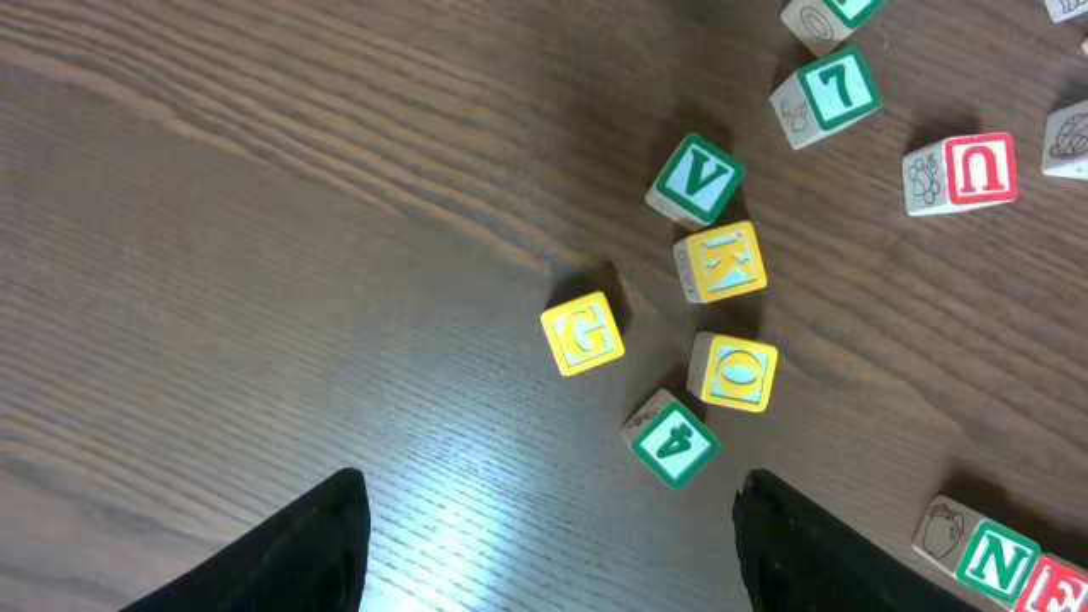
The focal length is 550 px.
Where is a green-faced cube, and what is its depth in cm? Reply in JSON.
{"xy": [825, 99], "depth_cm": 23.9}
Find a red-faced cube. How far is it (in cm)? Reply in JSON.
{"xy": [961, 170], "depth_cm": 23.8}
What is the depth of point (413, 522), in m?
0.275
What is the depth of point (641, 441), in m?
0.243
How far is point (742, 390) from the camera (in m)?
0.241
